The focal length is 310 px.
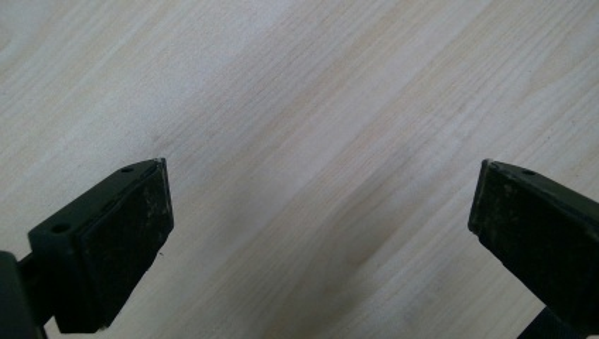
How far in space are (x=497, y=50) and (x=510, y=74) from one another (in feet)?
0.040

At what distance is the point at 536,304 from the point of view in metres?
0.131

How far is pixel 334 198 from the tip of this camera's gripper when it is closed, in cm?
2.0

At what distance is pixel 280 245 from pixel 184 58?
8.7 cm

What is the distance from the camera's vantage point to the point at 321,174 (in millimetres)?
128

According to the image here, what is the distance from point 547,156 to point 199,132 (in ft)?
0.495

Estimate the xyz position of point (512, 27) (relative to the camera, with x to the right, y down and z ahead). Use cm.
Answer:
(9.5, -6.4, 13.6)

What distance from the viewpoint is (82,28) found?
12.6 cm

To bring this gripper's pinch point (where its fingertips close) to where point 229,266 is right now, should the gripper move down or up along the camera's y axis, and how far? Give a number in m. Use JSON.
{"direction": "down", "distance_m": 0.037}

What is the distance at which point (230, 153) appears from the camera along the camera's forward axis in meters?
0.127

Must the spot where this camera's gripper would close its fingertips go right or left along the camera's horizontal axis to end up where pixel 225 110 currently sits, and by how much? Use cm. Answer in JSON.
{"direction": "left", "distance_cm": 4.1}

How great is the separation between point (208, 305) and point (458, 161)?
121mm

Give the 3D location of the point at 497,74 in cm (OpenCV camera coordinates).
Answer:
(8.8, -4.2, 13.4)

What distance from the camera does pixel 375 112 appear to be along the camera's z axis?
0.131m

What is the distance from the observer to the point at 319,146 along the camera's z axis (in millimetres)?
129

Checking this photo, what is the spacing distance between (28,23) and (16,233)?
0.086 metres

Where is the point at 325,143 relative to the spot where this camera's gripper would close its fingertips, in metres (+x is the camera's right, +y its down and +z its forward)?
(0.001, -0.013, 0.017)

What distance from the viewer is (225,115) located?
0.127 metres

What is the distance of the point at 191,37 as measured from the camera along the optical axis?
0.420 feet

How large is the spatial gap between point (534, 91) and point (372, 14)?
0.261 feet

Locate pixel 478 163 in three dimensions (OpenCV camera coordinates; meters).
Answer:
(0.077, -0.003, 0.132)

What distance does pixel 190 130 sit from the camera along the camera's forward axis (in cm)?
12.6
